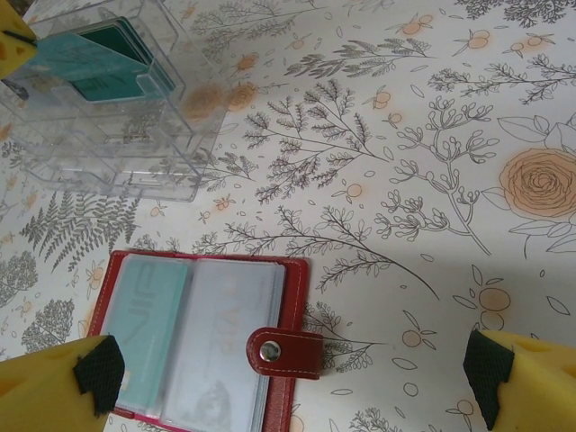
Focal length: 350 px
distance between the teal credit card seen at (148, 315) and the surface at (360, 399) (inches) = 5.5
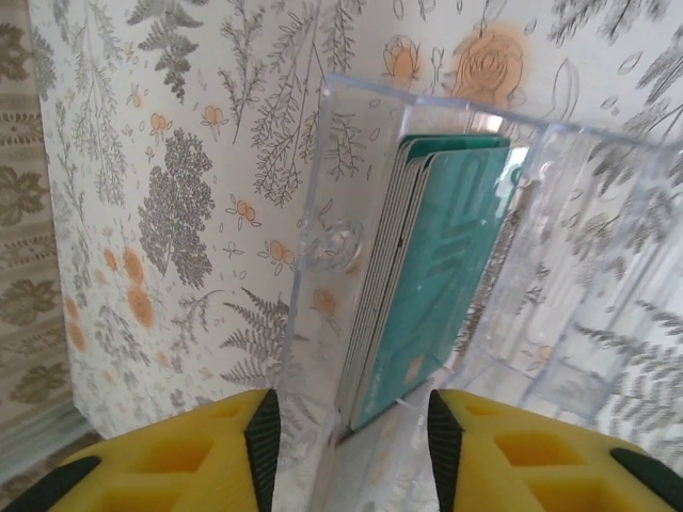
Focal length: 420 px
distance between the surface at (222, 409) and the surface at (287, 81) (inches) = 7.4
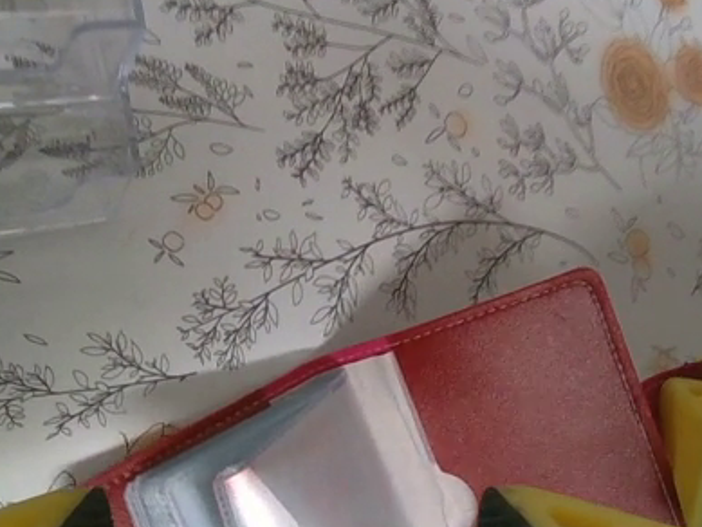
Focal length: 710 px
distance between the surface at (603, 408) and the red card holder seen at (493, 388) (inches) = 1.2
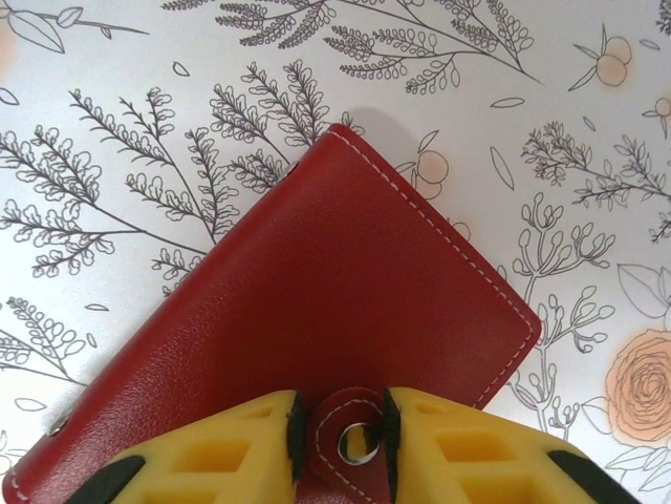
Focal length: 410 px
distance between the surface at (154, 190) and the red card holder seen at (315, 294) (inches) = 1.8
